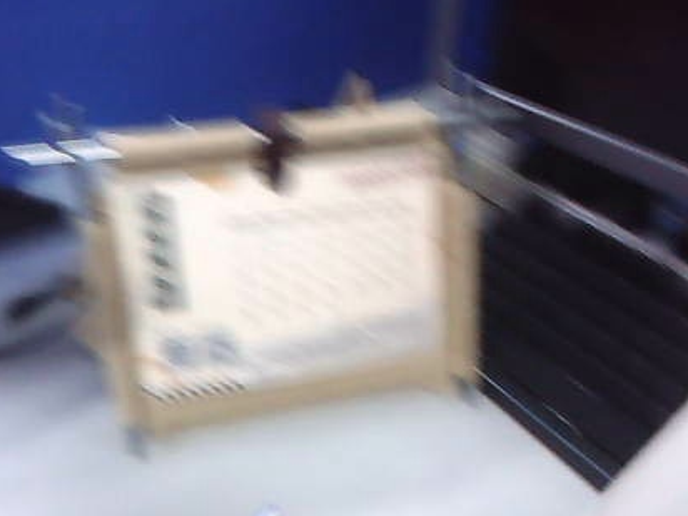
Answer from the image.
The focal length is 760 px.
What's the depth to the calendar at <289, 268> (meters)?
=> 0.394 meters
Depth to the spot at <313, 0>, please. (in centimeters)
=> 62.0 centimeters
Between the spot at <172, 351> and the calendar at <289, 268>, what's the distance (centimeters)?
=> 7.4 centimeters
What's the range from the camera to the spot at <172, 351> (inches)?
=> 15.3 inches
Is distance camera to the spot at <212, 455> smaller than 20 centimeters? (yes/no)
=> no
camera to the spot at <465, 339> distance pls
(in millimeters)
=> 426 millimeters
